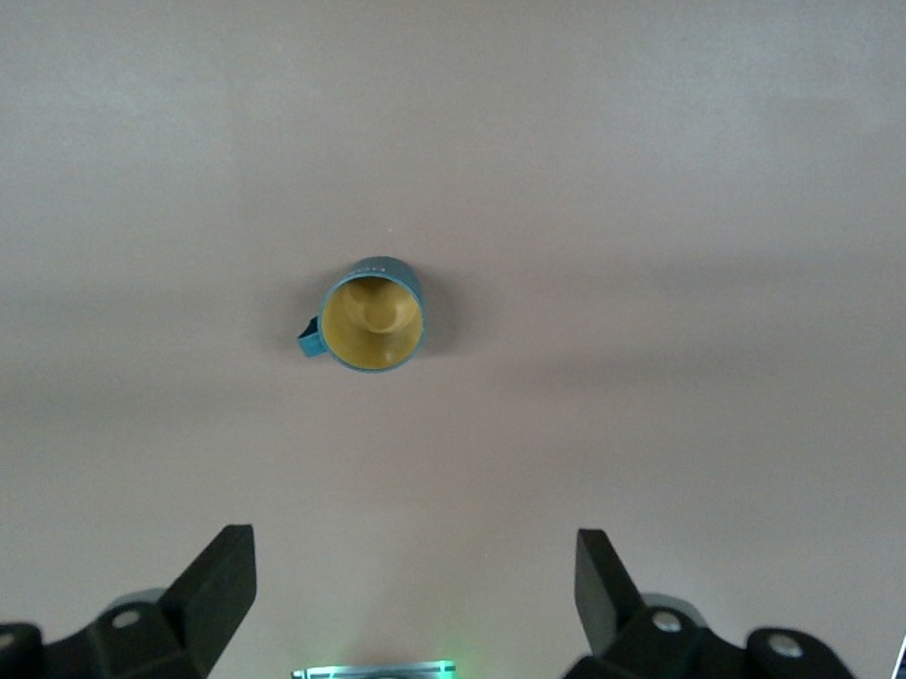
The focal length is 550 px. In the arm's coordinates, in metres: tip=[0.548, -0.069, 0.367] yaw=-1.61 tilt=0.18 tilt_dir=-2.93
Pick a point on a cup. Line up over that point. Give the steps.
Cup: pixel (370, 321)
Spot straight below the gripper: (422, 311)
Offset right in the image: about -0.051 m
Offset up in the image: about -0.025 m
Image right, in the arm's axes = (cos(yaw), sin(yaw)) = (cos(-1.61), sin(-1.61)) = (-0.039, -0.999)
Image up, in the arm's axes = (-sin(yaw), cos(yaw)) = (0.999, -0.039)
Move = offset right * image right + offset up * image up = -0.051 * (-0.039, -0.999) + (-0.025) * (0.999, -0.039) = (-0.023, 0.052) m
New position = tip + move = (0.548, -0.069) + (-0.023, 0.052) = (0.525, -0.017) m
Length of the move = sqrt((-0.023)^2 + 0.052^2) = 0.057 m
Lined up before the move (within 0.02 m)? 0.057 >= 0.02, so no
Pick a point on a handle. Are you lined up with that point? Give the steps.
Handle: pixel (309, 340)
Spot straight below the gripper: (422, 311)
Offset right in the image: about -0.093 m
Offset up in the image: about -0.021 m
Image right, in the arm's axes = (cos(yaw), sin(yaw)) = (cos(-1.61), sin(-1.61)) = (-0.039, -0.999)
Image up, in the arm's axes = (-sin(yaw), cos(yaw)) = (0.999, -0.039)
Move = offset right * image right + offset up * image up = -0.093 * (-0.039, -0.999) + (-0.021) * (0.999, -0.039) = (-0.017, 0.094) m
New position = tip + move = (0.548, -0.069) + (-0.017, 0.094) = (0.531, 0.025) m
Length of the move = sqrt((-0.017)^2 + 0.094^2) = 0.096 m
Lined up (within 0.02 m)? 0.096 >= 0.02, so no
